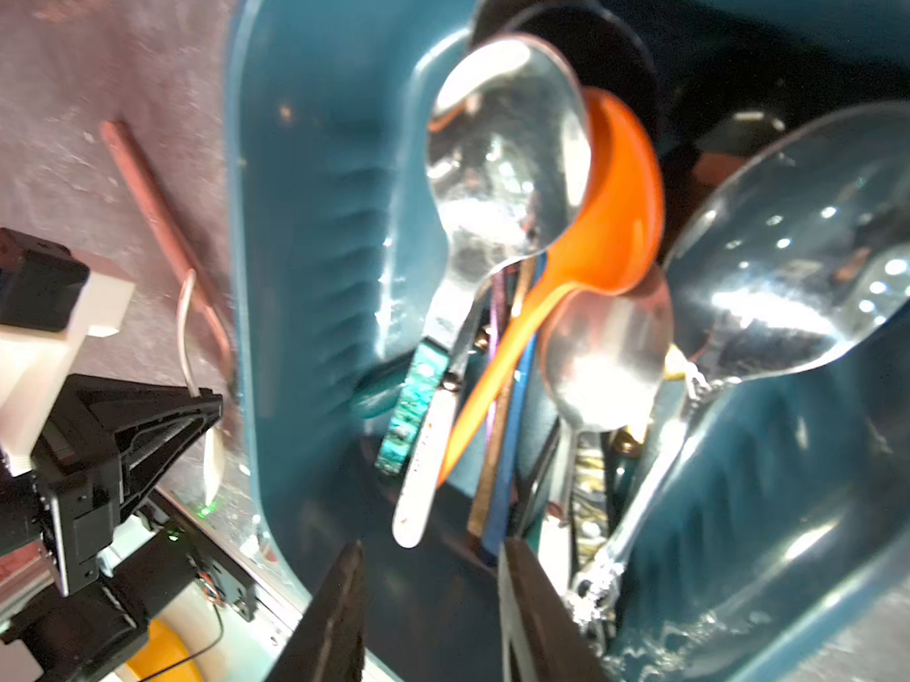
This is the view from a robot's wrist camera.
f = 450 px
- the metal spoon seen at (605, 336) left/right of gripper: right
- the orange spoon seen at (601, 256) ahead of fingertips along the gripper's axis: 1.5 inches
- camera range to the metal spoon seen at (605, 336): 4.5 inches
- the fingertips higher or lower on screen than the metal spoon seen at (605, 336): lower
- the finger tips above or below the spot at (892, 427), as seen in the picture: below
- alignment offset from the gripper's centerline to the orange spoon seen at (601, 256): right: 1.5 inches, up: 2.1 inches
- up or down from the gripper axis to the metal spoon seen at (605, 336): up
